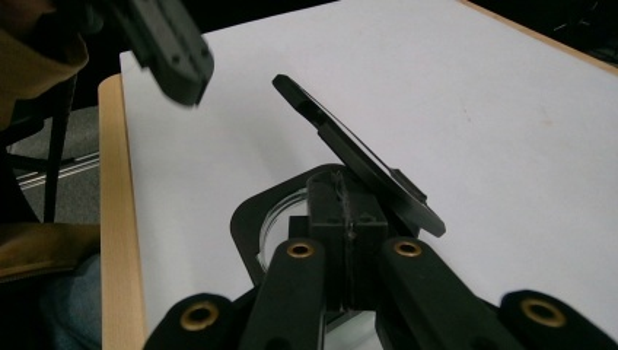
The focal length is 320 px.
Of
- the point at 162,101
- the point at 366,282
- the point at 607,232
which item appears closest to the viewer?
the point at 366,282

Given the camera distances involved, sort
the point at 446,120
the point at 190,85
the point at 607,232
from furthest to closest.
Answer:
the point at 446,120, the point at 607,232, the point at 190,85

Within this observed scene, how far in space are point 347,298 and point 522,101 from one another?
344 mm

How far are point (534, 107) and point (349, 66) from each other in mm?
203

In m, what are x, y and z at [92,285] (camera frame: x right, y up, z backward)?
(-0.193, -0.099, -0.281)

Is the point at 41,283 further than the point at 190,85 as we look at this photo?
Yes

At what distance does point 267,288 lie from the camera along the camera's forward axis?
0.057m

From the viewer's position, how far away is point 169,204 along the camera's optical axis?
266 millimetres

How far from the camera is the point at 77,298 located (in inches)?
10.82

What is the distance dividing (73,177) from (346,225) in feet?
4.392

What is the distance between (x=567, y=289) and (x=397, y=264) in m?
0.214

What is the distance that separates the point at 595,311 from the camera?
0.194 m

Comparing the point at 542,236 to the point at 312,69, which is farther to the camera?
the point at 312,69

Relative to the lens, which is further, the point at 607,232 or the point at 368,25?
the point at 368,25

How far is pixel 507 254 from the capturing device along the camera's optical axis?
0.724 feet

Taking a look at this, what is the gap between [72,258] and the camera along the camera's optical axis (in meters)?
0.304

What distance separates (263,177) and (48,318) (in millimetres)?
219

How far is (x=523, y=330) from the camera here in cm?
5.0

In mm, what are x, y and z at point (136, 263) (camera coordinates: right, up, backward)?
(-129, -66, -236)

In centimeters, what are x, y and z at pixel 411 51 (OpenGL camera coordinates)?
(13.2, 15.7, -40.3)

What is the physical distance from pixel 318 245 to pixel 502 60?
1.361ft

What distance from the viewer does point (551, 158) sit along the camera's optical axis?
0.898 ft

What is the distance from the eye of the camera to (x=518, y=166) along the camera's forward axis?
0.885ft
